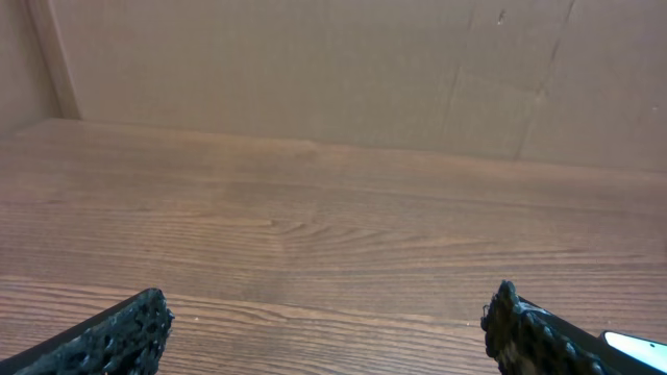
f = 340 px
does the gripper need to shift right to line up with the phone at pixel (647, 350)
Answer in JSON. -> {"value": true}
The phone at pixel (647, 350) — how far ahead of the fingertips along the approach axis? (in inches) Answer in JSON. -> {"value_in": 4.7}
